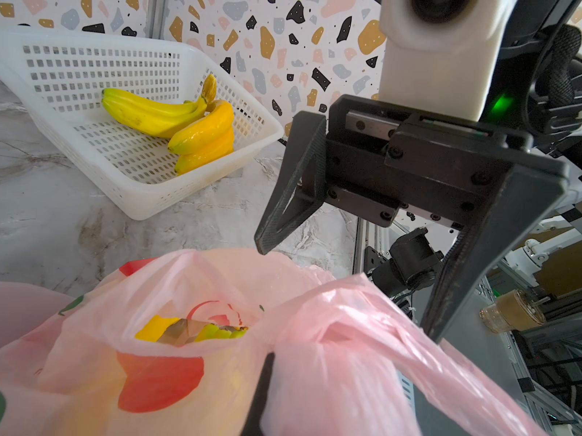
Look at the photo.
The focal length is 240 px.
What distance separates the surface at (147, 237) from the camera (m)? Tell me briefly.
I'd estimate 0.329 metres.
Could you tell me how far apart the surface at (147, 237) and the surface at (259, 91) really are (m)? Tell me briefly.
0.518 metres
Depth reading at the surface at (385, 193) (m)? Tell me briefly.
0.161 metres from the camera.
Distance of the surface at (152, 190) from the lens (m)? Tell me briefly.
I'd estimate 0.251 metres.
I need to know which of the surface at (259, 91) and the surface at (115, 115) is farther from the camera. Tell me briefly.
The farther one is the surface at (259, 91).
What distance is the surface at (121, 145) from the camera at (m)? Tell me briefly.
Roughly 0.389 metres from the viewpoint.
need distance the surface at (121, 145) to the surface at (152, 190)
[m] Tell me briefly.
0.205 metres or so.
